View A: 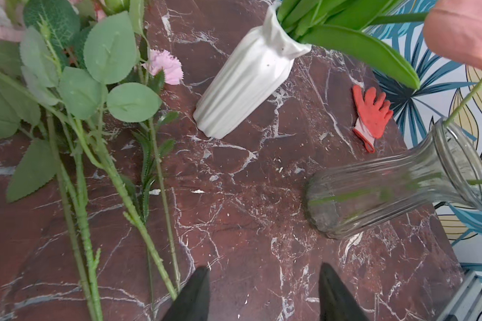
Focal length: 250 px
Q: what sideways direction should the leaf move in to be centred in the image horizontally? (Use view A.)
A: right
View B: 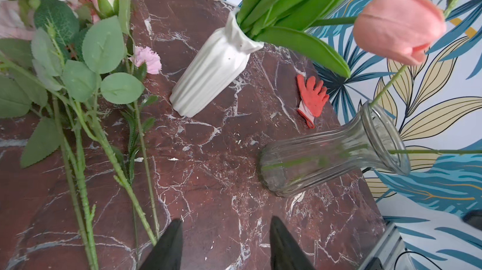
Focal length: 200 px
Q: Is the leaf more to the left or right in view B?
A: left
